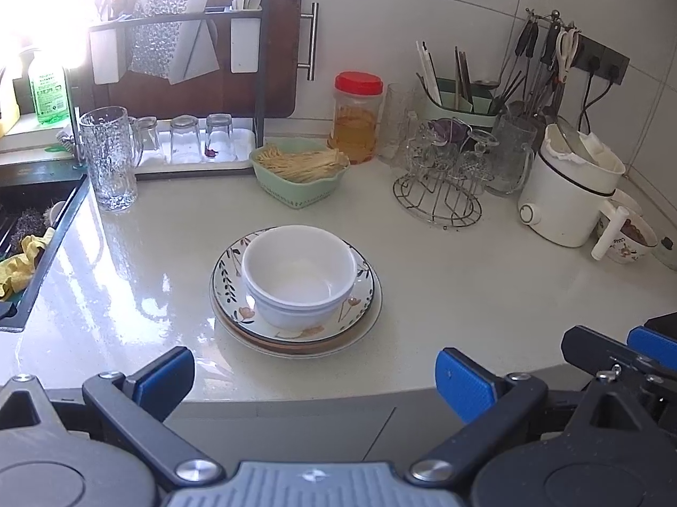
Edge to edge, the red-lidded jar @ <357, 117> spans 8.6 centimetres.
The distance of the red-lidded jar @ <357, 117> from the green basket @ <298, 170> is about 19.8 centimetres.
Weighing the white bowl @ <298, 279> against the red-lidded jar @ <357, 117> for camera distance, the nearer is the white bowl.
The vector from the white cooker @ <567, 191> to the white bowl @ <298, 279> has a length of 48.4 centimetres.
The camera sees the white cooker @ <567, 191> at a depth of 57.9 centimetres.
